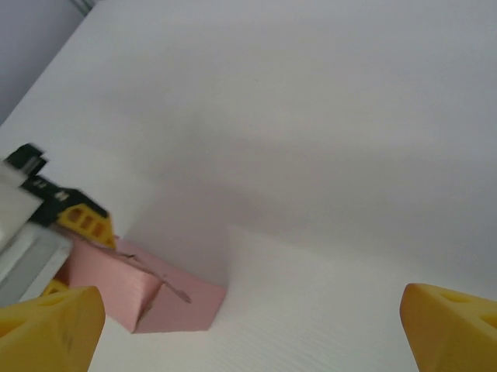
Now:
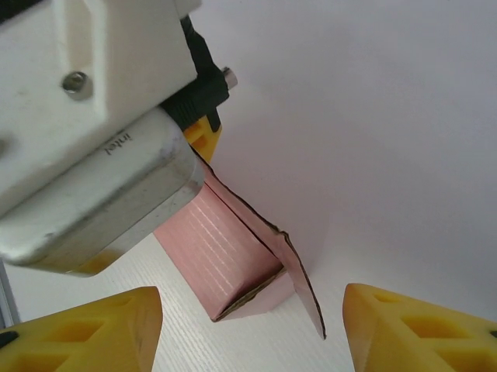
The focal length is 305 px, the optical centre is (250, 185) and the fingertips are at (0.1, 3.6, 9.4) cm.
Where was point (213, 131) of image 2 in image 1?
[104, 217]
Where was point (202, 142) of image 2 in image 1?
[102, 228]
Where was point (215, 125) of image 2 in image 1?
[103, 213]
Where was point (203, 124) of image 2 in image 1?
[91, 215]
